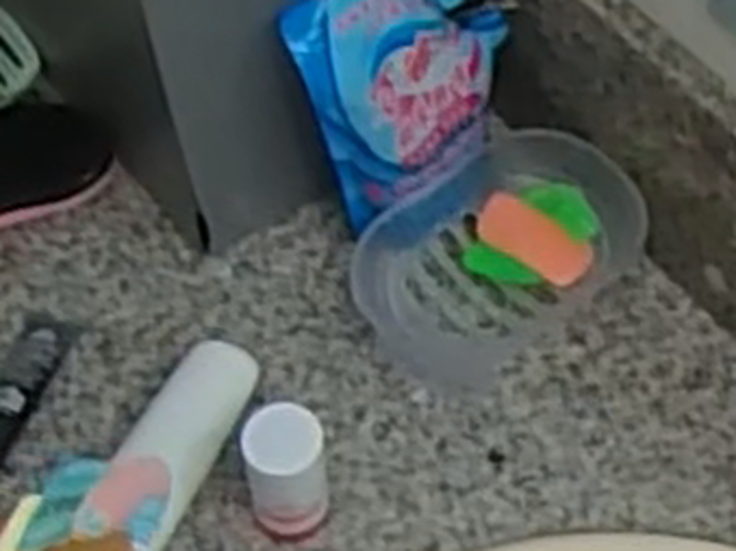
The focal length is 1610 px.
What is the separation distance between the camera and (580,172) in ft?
2.758

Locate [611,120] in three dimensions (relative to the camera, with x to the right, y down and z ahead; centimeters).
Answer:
(12.2, -7.8, 80.0)

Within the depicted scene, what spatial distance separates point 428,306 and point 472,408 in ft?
0.202

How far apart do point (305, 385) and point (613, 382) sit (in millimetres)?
156

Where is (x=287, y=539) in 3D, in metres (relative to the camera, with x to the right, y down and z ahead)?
(-0.038, 0.126, 0.780)

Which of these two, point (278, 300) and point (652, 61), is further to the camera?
point (278, 300)

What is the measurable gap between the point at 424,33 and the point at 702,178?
0.492 feet

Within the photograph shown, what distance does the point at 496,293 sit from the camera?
2.704ft

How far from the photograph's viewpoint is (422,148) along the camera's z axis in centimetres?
80.5

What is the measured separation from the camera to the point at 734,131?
0.721 metres

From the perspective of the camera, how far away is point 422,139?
80.2 centimetres

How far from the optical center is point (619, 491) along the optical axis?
2.571 feet

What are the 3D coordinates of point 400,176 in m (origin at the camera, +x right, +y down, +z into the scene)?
(0.016, -0.049, 0.799)

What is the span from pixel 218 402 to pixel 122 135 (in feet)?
0.596

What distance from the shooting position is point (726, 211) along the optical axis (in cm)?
76.4

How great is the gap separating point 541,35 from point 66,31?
10.53 inches

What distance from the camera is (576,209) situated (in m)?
0.827

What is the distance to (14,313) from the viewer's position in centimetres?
85.6

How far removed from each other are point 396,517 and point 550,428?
0.089 meters
